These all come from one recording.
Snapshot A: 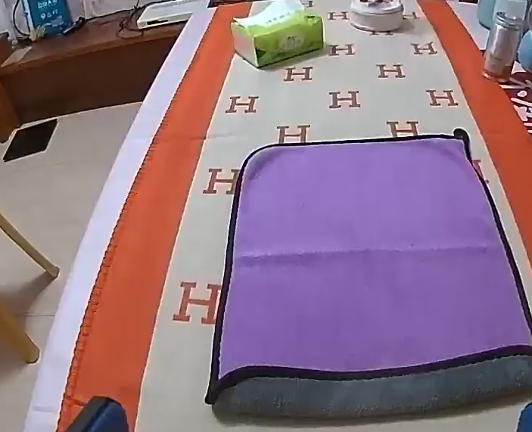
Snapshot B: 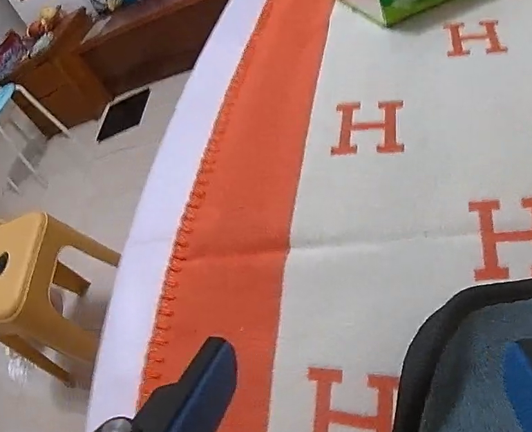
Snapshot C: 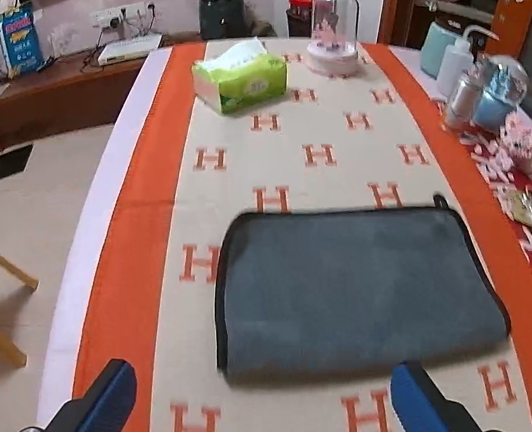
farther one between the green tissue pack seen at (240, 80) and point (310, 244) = The green tissue pack seen at (240, 80).
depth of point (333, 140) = 52.4 centimeters.
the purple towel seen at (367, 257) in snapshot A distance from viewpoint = 45.1 centimeters.
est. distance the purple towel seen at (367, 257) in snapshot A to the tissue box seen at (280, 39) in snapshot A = 45.4 centimeters.
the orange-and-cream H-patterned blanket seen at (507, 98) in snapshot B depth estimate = 22.6 centimeters.
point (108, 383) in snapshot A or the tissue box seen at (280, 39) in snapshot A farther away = The tissue box seen at (280, 39) in snapshot A.
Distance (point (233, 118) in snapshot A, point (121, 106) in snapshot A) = 175.3 centimeters.
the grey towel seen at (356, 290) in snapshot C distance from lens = 33.5 centimeters.
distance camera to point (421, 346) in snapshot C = 28.8 centimeters.
